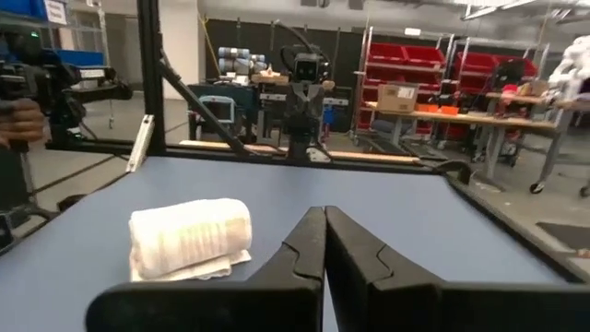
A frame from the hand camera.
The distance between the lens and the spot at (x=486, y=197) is 9.5 feet.
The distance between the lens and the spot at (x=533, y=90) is 10.8 feet.
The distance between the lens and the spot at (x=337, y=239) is 0.3 feet.
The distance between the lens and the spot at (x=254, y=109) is 8.6 feet.
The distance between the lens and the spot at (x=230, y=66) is 9.6 feet.
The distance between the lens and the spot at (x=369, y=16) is 15.5 feet.
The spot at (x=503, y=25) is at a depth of 14.7 feet.
